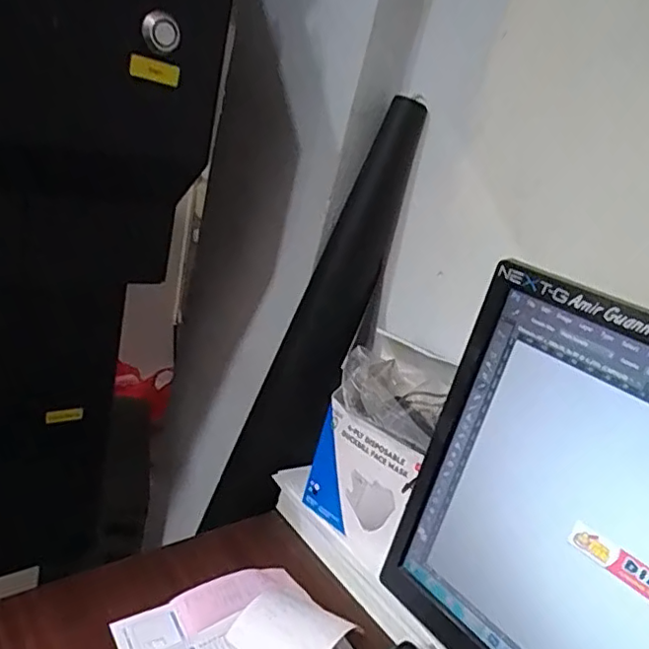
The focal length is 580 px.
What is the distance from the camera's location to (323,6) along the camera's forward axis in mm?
582

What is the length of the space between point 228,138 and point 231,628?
2.014 feet

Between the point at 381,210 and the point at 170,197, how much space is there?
0.684ft

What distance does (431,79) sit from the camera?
57.0cm

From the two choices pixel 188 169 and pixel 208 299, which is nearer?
pixel 188 169

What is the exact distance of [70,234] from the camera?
0.477 m

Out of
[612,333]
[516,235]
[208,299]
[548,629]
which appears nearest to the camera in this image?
[612,333]

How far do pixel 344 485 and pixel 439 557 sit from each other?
0.131 m

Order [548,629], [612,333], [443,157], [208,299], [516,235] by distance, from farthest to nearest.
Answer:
1. [208,299]
2. [443,157]
3. [516,235]
4. [548,629]
5. [612,333]

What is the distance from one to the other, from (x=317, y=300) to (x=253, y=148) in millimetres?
385

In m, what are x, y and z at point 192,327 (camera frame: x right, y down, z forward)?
(-0.284, 0.007, 1.242)

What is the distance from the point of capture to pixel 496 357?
1.269 ft

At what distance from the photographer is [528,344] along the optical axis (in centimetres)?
37.3

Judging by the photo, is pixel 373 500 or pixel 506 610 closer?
pixel 506 610

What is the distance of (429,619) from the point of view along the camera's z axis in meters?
0.442

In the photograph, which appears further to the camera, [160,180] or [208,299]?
[208,299]

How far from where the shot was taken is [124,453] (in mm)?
945

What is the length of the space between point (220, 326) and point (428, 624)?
89.6cm

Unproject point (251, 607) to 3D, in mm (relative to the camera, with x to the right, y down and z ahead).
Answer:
(-60, 229, 467)

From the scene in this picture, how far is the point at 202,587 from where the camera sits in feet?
1.616

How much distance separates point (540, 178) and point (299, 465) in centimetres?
37.8

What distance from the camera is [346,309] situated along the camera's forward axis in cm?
60.2

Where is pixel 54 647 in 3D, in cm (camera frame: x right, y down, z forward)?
(-19.7, 23.6, 42.0)
